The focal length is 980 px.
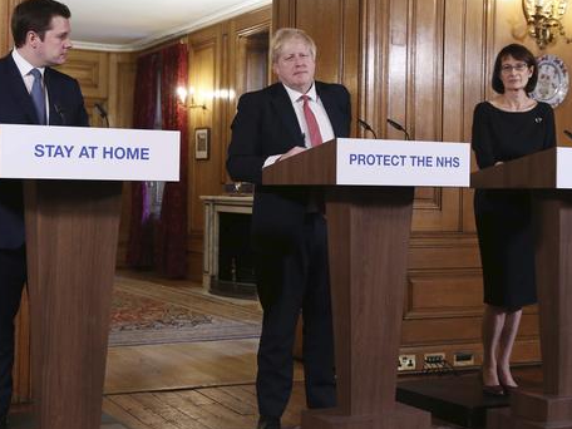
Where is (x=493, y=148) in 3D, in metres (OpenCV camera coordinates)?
(0.84, -0.27, 3.98)

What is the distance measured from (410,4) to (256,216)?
78.8 inches

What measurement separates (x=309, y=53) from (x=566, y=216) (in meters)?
1.09

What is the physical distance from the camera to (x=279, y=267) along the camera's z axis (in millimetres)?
3501

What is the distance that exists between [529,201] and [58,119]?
189 cm

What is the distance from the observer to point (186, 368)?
17.0 ft

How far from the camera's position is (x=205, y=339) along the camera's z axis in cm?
628

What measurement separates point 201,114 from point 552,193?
24.7ft

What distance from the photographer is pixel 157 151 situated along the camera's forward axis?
266 centimetres

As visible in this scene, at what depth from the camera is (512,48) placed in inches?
155

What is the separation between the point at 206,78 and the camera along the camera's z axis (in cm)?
1066

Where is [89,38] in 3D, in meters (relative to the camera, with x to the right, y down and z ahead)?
(-2.42, -2.17, 12.07)

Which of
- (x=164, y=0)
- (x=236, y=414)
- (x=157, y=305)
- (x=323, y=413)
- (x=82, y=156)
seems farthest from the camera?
(x=164, y=0)

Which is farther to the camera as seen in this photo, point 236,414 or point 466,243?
point 466,243

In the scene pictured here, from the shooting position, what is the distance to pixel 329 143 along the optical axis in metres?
2.88

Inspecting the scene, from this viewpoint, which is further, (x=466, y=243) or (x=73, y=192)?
(x=466, y=243)

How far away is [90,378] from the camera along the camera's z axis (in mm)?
2781

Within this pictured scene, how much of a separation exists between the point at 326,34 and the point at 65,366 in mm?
2938

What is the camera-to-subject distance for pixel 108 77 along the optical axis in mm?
12584

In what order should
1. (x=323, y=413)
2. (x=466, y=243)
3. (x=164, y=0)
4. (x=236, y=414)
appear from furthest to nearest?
(x=164, y=0)
(x=466, y=243)
(x=236, y=414)
(x=323, y=413)

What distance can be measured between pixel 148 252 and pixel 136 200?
0.66 metres

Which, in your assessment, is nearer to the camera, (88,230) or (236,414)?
(88,230)

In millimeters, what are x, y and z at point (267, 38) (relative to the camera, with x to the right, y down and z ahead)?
(-181, -1747, 9694)
